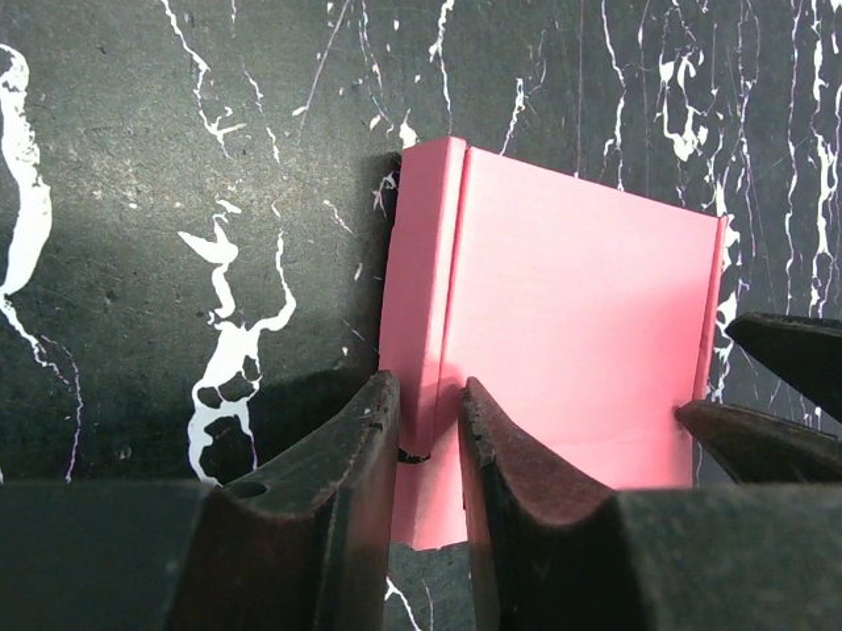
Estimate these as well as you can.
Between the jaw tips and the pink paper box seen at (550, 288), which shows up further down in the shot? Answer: The jaw tips are further down in the shot.
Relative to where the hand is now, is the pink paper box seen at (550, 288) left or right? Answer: Right, no doubt.
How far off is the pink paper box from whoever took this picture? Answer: That's 0.164 m.
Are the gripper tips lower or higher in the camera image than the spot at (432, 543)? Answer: In the camera image, the gripper tips appear higher than the spot at (432, 543).
